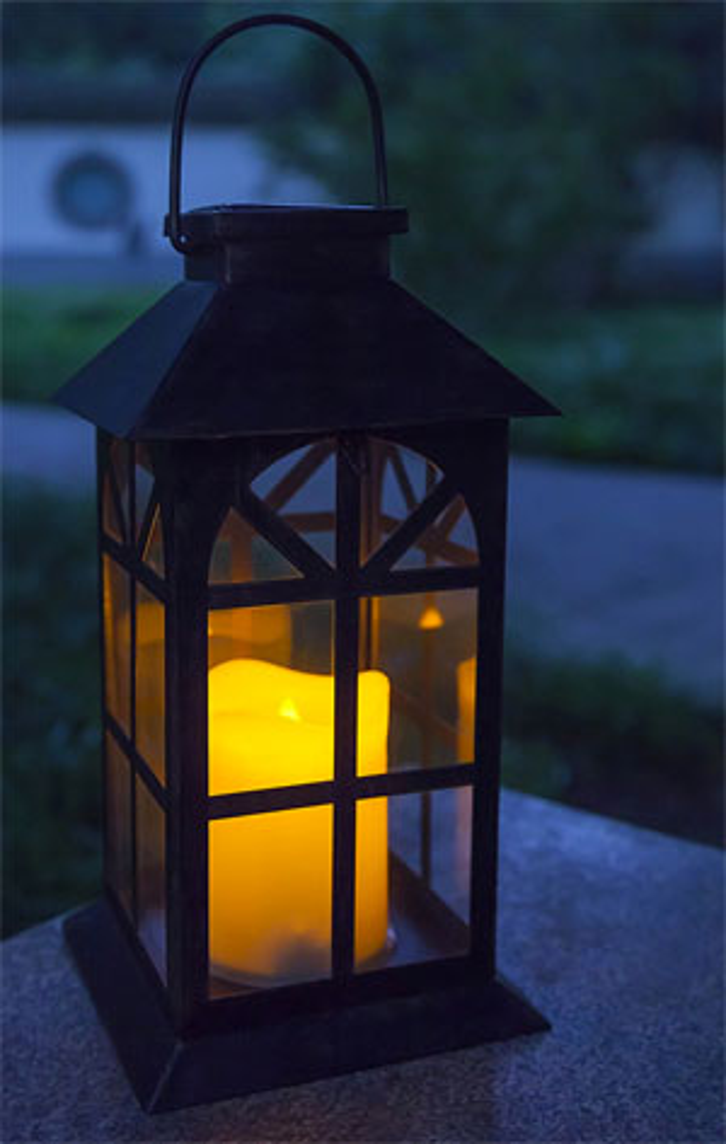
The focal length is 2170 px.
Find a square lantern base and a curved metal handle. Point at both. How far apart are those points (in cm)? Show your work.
Square lantern base: at (277, 1038), depth ≈ 74.1 cm
Curved metal handle: at (216, 44), depth ≈ 69.8 cm
Difference across the image ≈ 33.0 cm
Depth difference = 74.1 - 69.8 = 4.3 cm
Straight-line distance = √(difference across the image² + depth difference²) = √(33.0² + 4.3²) = 33.3 cm
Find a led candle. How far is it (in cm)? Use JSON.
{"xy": [289, 840], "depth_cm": 73.2}
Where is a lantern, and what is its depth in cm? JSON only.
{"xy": [301, 654], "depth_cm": 71.5}
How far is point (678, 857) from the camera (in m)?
0.95
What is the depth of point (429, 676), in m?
0.76
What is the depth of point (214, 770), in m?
0.72
